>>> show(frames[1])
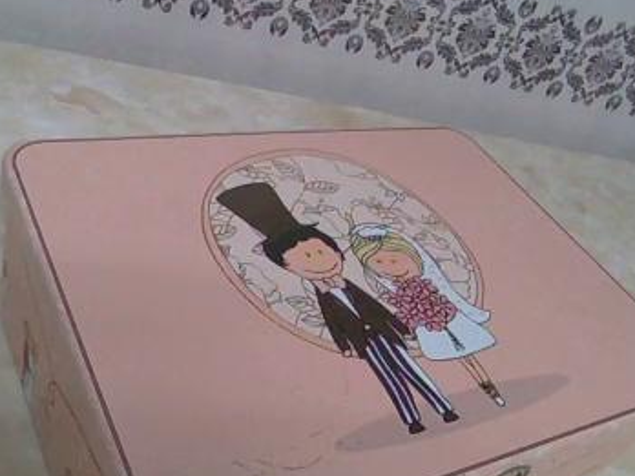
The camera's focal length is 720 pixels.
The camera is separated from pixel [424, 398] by 241 millimetres.
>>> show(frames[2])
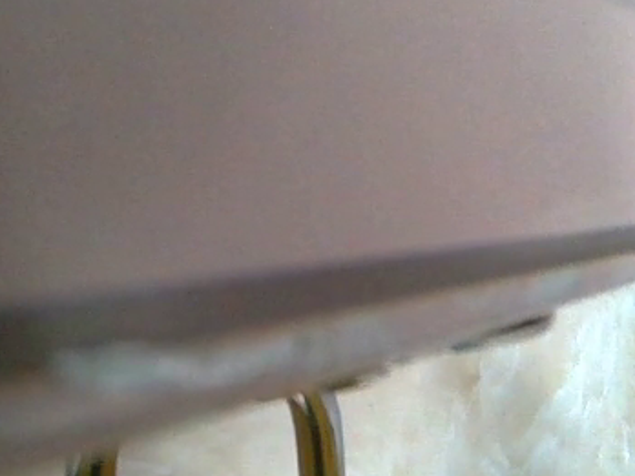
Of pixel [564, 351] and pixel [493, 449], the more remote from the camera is pixel [564, 351].
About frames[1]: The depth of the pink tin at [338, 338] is 248 millimetres.
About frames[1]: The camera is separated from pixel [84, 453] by 211 millimetres.
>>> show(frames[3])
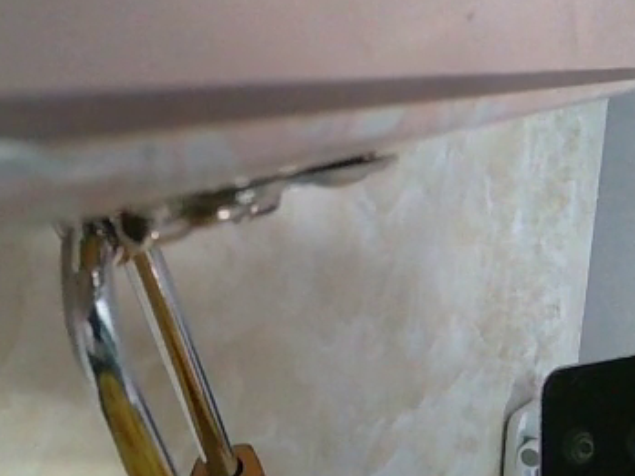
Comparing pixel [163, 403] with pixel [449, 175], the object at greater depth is pixel [449, 175].
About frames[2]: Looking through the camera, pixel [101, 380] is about 112 millimetres away.
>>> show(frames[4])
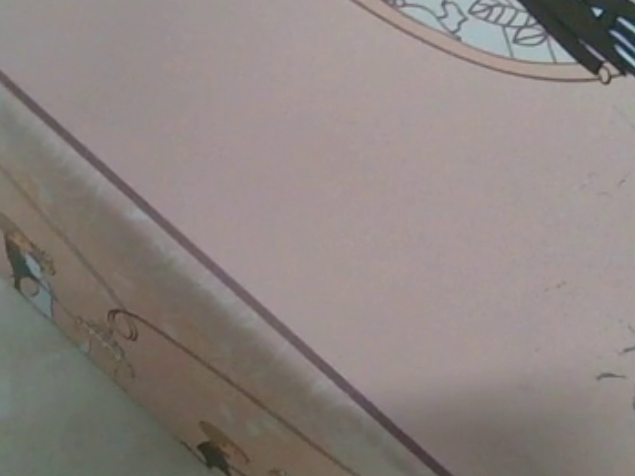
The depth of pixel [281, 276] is 103 millimetres.
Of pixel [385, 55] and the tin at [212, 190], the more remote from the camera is pixel [385, 55].
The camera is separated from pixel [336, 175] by 114 millimetres.
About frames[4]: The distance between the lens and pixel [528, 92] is 136 millimetres.
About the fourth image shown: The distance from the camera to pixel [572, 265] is 120 millimetres.
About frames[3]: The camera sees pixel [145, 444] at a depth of 62 millimetres.
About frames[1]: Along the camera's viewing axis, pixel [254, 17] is 524 millimetres out.
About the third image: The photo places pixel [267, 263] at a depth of 182 millimetres.
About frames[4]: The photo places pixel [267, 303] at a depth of 100 millimetres.
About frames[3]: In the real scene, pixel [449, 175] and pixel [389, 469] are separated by 114 millimetres, point to point.
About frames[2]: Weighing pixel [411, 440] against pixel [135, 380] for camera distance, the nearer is pixel [135, 380].
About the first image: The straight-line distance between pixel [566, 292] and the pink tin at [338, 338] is 118 millimetres.
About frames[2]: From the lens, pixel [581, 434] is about 276 millimetres away.
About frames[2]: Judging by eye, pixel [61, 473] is 107 millimetres from the camera.
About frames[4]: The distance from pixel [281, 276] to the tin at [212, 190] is 16 millimetres.
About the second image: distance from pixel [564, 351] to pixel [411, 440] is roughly 102 millimetres
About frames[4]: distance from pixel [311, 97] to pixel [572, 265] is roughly 50 millimetres
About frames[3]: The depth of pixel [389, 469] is 255 millimetres.
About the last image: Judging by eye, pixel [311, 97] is 119 millimetres from the camera.
